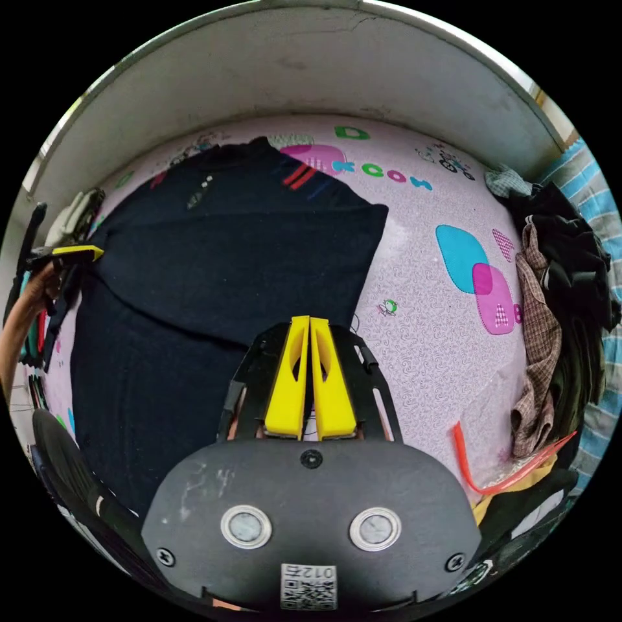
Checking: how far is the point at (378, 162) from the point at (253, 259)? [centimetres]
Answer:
about 35.1 cm
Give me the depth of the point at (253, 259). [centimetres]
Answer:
about 23.0 cm
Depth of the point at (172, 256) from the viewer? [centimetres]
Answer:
about 23.0 cm
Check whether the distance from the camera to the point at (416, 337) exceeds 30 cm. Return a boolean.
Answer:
false
